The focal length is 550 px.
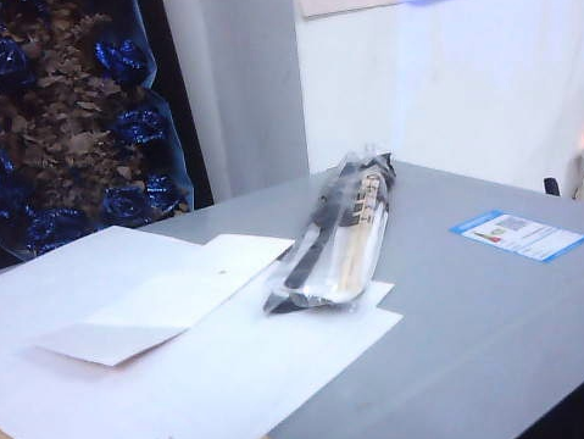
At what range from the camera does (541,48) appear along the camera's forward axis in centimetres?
79.7

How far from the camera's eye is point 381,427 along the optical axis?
18.5 centimetres

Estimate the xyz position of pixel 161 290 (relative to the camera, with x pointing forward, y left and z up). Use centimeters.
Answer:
(28.4, 6.6, -3.7)

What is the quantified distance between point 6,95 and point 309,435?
0.434 meters

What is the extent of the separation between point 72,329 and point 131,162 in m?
0.299

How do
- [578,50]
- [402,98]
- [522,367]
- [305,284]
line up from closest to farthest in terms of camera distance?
[522,367] < [305,284] < [402,98] < [578,50]

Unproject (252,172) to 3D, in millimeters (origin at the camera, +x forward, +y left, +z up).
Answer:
(703, 49, 59)

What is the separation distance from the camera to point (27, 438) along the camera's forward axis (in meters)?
0.194

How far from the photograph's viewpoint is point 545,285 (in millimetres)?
261

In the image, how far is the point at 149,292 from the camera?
28.4 centimetres

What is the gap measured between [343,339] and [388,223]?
0.130 metres

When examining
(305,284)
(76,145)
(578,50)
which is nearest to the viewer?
(305,284)

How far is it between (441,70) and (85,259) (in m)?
0.512

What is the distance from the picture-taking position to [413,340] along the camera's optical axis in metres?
0.229

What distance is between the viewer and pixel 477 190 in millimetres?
387

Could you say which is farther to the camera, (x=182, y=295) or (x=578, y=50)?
(x=578, y=50)

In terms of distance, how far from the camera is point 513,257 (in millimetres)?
289

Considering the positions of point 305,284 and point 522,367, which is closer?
point 522,367

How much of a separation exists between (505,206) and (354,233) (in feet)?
0.375

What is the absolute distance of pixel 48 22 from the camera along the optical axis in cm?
51.7

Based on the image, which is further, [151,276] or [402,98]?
[402,98]

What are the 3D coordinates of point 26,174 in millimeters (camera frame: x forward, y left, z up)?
(491, 227, 38)

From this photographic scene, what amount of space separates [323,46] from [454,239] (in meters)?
0.321
